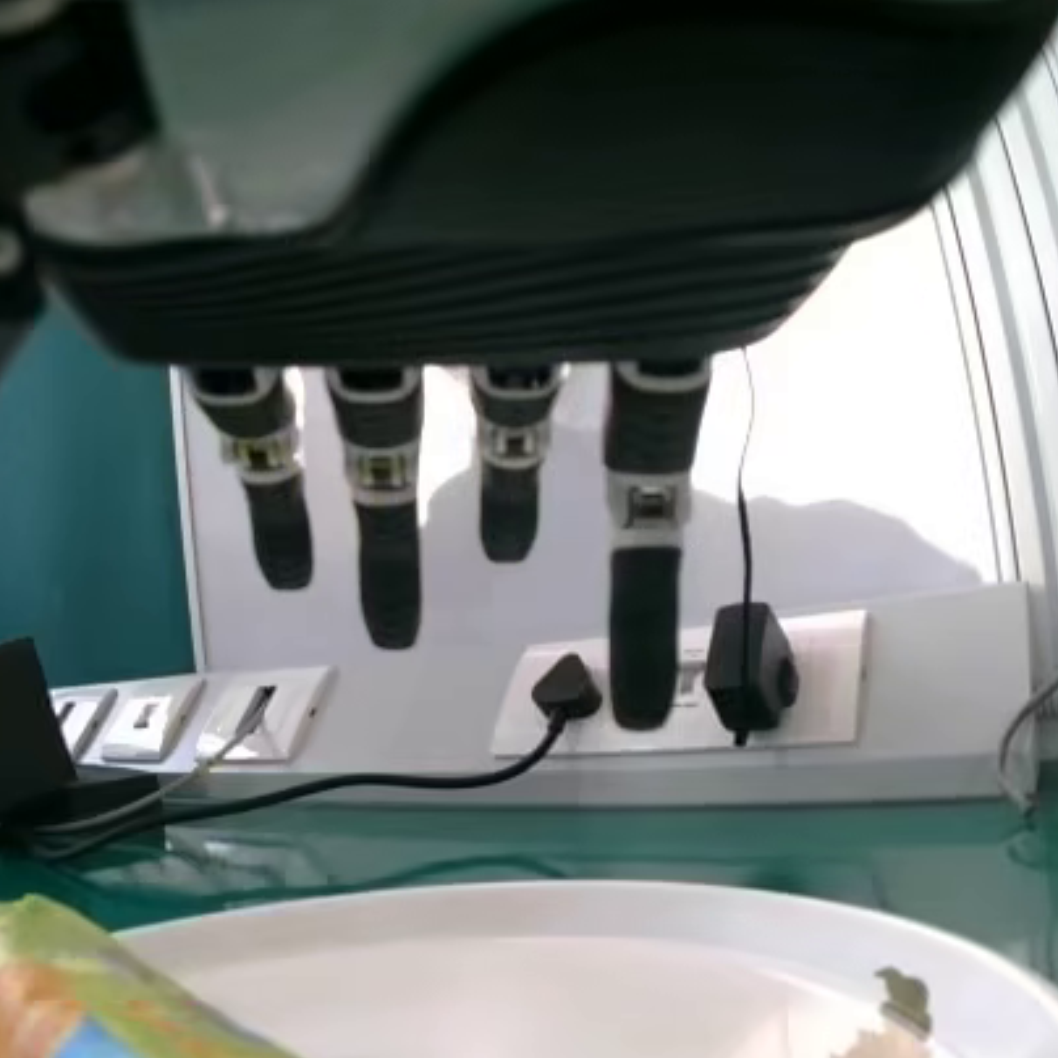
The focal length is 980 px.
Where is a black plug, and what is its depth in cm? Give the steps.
Pixel: (569, 695)
Opposite edges: (547, 717), (591, 673)
Span in the image = sqrt((591 - 547)^2 + (717 - 673)^2) = 62 px
Actual span ≈ 3.8 cm
Depth = focal length * actual span / span in the image = 980 * 3.8 / 62 = 60.1 cm
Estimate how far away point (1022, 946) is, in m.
0.233
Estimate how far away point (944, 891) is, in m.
0.296
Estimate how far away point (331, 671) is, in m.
0.764
